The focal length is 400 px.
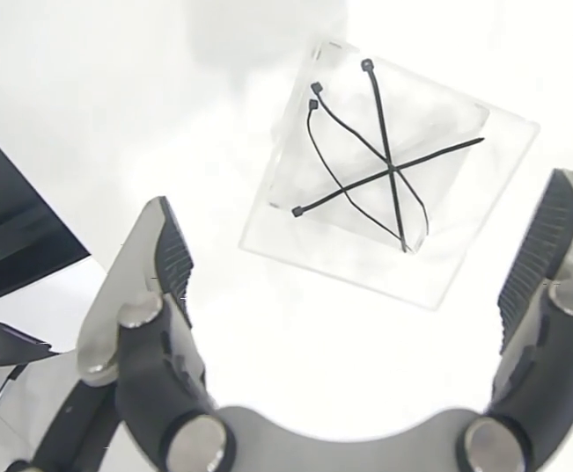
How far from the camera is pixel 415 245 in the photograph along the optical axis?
0.207m

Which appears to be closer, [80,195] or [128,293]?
[128,293]

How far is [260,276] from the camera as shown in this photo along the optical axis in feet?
0.752

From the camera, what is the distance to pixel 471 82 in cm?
16.2

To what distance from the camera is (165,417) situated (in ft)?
0.251

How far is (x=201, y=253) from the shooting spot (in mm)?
227

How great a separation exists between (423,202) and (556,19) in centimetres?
10.4

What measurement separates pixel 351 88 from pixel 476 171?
76 millimetres

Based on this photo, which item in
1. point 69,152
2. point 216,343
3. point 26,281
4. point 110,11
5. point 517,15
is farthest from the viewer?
point 26,281

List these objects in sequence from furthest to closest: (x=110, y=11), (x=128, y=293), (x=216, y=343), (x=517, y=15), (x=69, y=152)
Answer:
(x=216, y=343) > (x=69, y=152) > (x=110, y=11) > (x=517, y=15) > (x=128, y=293)

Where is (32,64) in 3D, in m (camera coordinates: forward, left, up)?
(0.188, 0.112, 0.079)

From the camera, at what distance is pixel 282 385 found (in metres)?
0.267

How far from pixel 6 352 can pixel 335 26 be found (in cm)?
76.1

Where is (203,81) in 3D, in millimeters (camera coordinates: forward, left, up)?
(181, 37, 73)

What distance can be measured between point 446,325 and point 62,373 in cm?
122.4

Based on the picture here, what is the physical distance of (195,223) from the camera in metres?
0.218

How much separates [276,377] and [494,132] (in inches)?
7.64

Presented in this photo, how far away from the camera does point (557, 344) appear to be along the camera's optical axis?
0.070 metres

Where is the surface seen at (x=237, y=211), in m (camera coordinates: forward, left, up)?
(0.211, 0.023, 0.015)

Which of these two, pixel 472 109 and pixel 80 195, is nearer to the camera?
pixel 472 109

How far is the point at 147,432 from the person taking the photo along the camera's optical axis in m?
0.076

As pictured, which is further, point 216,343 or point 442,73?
point 216,343

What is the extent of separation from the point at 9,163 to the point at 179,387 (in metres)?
0.616
